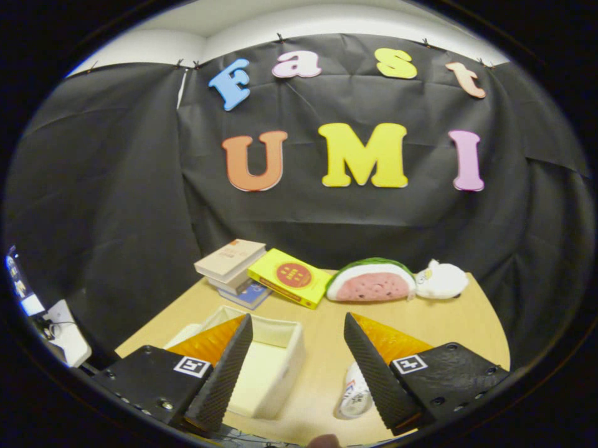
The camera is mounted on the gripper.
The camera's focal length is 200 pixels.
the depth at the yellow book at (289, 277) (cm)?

64.5 cm

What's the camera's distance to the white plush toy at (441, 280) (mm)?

499 mm

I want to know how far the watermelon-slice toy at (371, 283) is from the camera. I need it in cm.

56.0 cm

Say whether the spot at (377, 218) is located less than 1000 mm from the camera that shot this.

yes

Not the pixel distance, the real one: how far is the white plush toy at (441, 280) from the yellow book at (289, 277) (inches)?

20.2 in

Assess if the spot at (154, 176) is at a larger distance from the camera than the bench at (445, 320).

yes

